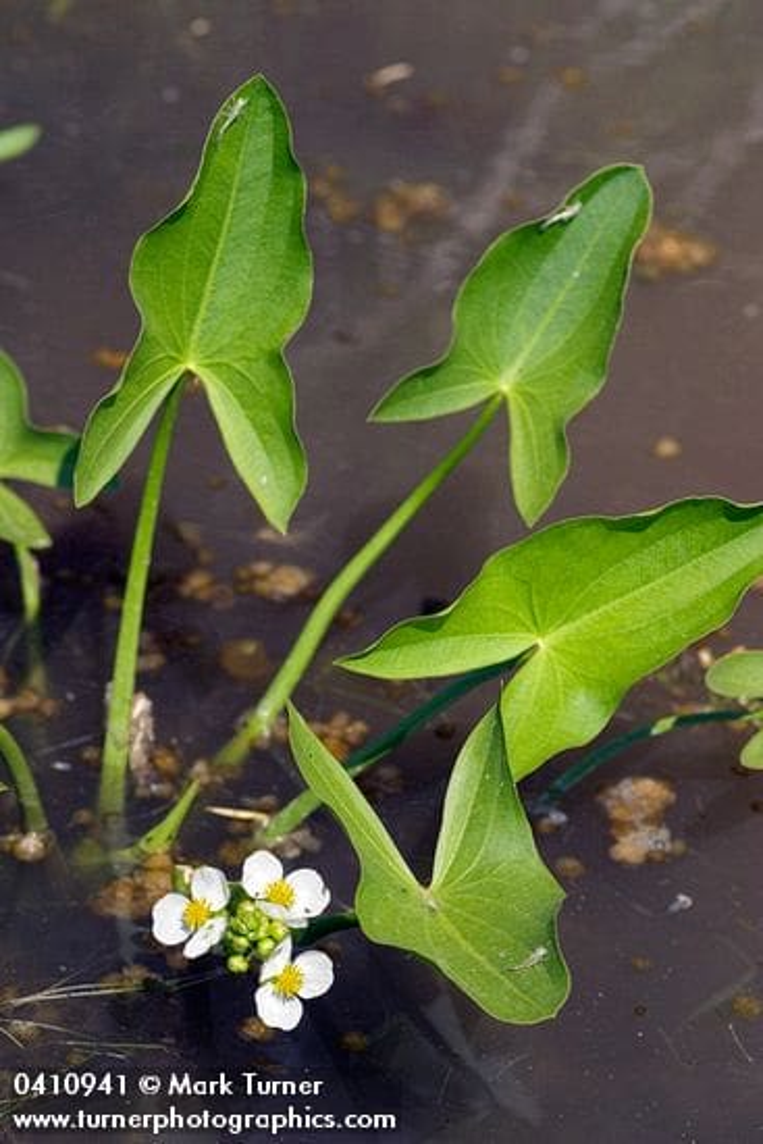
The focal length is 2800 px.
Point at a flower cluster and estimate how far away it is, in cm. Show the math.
Location: (252, 930)
Edges: (179, 876), (329, 986)
Apparent size = √((329 - 179)² + (986 - 876)²) = 186 px
Real size ≈ 5.2 cm
Depth = focal length × real size / apparent size = 2800 × 5.2 / 186 = 78.3 cm
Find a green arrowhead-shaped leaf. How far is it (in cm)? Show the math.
Location: (221, 306)
Edges: (258, 78), (262, 510)
Apparent size = √((262 - 258)² + (510 - 78)²) = 432 px
Real size ≈ 12.6 cm
Depth = focal length × real size / apparent size = 2800 × 12.6 / 432 = 81.7 cm
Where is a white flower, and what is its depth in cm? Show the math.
Location: (194, 914)
Edges: (171, 945), (223, 874)
Apparent size = √((223 - 171)² + (945 - 874)²) = 88 px
Real size ≈ 2.4 cm
Depth = focal length × real size / apparent size = 2800 × 2.4 / 88 = 76.4 cm
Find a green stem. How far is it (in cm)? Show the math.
Location: (136, 620)
Edges: (107, 816), (181, 383)
Apparent size = √((181 - 107)² + (816 - 383)²) = 439 px
Real size ≈ 13.4 cm
Depth = focal length × real size / apparent size = 2800 × 13.4 / 439 = 85.5 cm
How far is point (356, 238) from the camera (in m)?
1.10
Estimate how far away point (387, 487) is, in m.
1.00
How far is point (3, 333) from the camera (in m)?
1.05
